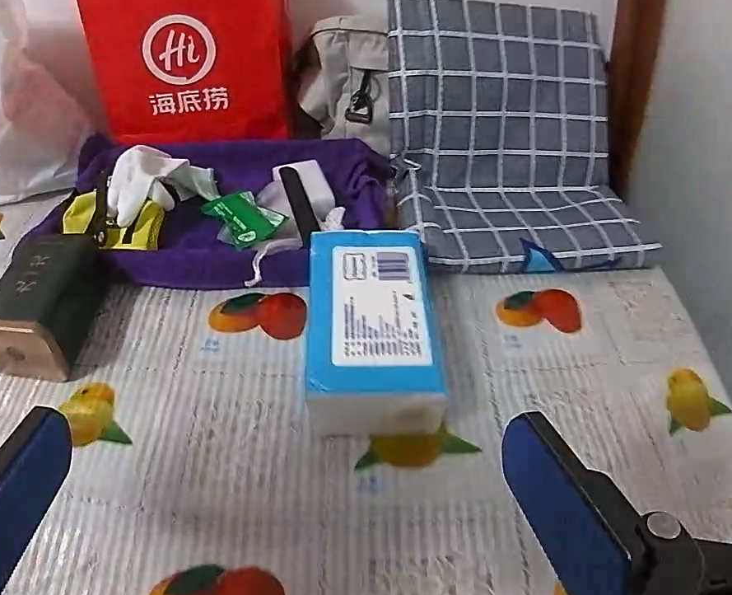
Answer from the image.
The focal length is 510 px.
distance camera to the red paper bag at (188, 45) - 48.7 cm
the dark green box at (39, 305) or the checked grey cushion at (505, 119) in front - The dark green box
estimated depth of the green wipes pack at (243, 218) - 47.3 cm
range to the yellow pouch at (114, 218) - 46.1 cm
the blue tissue pack at (373, 325)-the white sock at (142, 181) closer to camera - The blue tissue pack
closer one (pixel (333, 176), pixel (118, 198)) - Pixel (118, 198)
